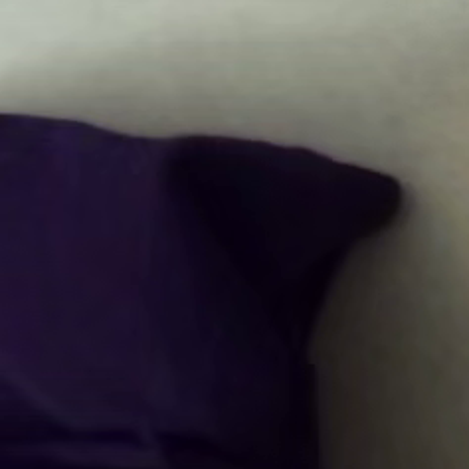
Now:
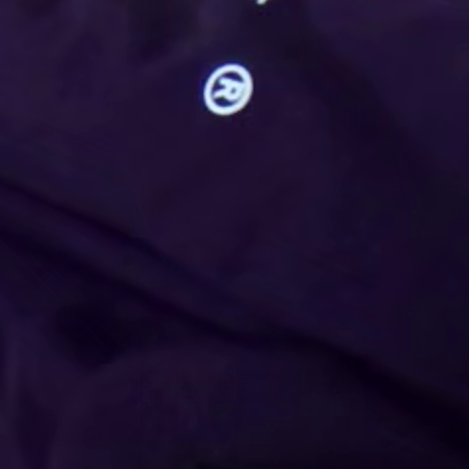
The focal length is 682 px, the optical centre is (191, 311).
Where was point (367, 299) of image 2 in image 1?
out of view
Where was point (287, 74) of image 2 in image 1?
out of view
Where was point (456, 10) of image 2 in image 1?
out of view
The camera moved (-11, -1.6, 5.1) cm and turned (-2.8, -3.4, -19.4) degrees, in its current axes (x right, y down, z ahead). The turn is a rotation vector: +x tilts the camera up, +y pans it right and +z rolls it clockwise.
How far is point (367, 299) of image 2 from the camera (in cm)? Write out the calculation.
In image 1: out of view, so can't triangulate
Estimated depth: about 12.1 cm
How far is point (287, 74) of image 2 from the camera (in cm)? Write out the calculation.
In image 1: out of view, so can't triangulate
Estimated depth: about 12.1 cm
